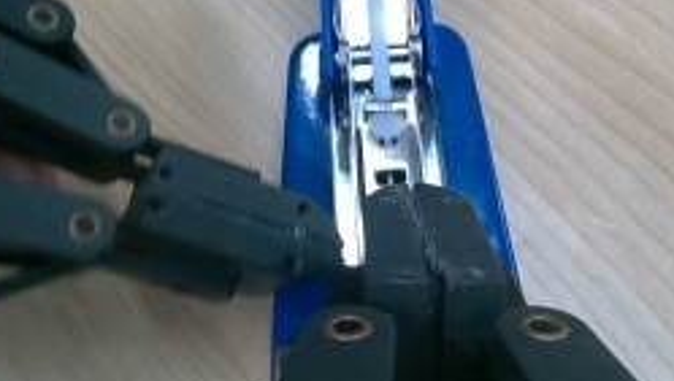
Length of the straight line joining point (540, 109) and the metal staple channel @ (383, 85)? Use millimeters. The Euclidean distance from point (540, 109) to the metal staple channel @ (383, 85) measures 54 mm.
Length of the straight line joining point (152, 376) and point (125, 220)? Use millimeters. The Euclidean distance from point (152, 376) to point (125, 220) measures 53 mm.
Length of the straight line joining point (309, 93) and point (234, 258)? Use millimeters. The Euclidean distance from point (309, 93) to point (234, 258) measures 62 mm.
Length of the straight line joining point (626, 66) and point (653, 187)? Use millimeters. The Euclidean distance from point (626, 66) to point (653, 187) measures 37 mm.
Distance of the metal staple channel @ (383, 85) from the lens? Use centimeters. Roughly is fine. The metal staple channel @ (383, 85) appears at a camera distance of 13 cm.
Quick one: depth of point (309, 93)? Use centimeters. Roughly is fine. Point (309, 93) appears at a camera distance of 15 cm.
